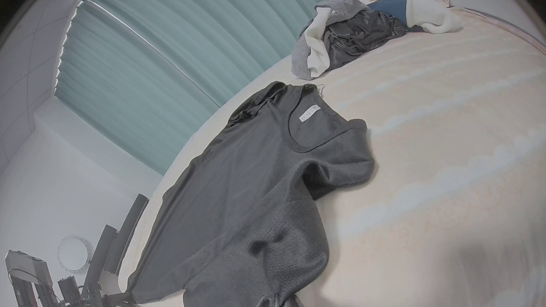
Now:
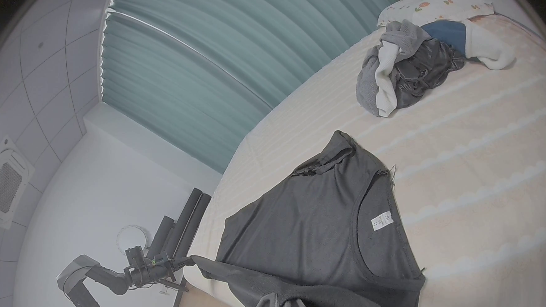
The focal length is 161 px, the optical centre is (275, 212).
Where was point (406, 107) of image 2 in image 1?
[339, 66]
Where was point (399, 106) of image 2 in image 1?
[332, 66]
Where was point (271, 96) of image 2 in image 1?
[219, 95]
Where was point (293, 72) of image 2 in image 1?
[243, 71]
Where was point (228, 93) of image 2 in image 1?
[176, 91]
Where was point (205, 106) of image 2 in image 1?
[152, 103]
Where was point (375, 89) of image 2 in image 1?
[306, 50]
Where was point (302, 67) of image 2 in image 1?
[252, 66]
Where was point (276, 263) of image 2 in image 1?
[184, 246]
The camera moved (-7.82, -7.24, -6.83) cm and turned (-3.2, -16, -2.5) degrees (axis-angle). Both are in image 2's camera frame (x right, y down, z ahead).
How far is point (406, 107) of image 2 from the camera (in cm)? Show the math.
Match in image 1: (339, 66)
Lens distortion: too large to triangulate
Estimated depth ≈ 24.4 cm
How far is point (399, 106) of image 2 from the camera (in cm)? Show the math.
Match in image 1: (332, 66)
Lens distortion: too large to triangulate
Estimated depth ≈ 25.1 cm
